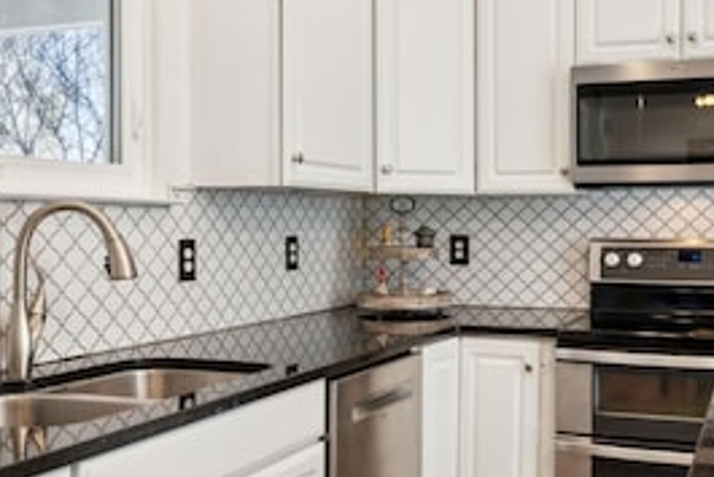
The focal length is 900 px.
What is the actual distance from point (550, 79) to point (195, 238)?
4.42ft

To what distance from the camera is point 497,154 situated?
3.21m

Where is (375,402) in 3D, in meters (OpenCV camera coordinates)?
(0.06, 0.45, 2.48)

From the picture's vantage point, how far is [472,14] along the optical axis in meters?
3.24

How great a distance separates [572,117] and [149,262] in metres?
1.47

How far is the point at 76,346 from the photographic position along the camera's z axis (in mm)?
2323

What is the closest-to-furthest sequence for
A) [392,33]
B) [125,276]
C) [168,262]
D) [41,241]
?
1. [125,276]
2. [41,241]
3. [168,262]
4. [392,33]

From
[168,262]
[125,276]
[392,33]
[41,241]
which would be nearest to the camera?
[125,276]

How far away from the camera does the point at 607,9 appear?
9.94ft

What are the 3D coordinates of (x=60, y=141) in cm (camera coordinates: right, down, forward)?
(-73, -24, 237)

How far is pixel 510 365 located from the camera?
298cm

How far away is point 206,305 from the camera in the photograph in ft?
9.10

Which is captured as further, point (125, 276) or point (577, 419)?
point (577, 419)

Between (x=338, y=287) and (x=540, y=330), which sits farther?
(x=338, y=287)

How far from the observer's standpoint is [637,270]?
315cm

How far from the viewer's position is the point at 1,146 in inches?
87.0

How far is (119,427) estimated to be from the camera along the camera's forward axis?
1.59 m

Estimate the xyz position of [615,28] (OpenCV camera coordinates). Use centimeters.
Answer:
(90, -73, 301)

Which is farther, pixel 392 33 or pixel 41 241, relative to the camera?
pixel 392 33

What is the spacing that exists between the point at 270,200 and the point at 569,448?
4.24ft

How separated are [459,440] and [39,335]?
4.81 ft

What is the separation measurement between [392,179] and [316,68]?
1.75 ft

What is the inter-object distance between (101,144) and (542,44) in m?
1.54
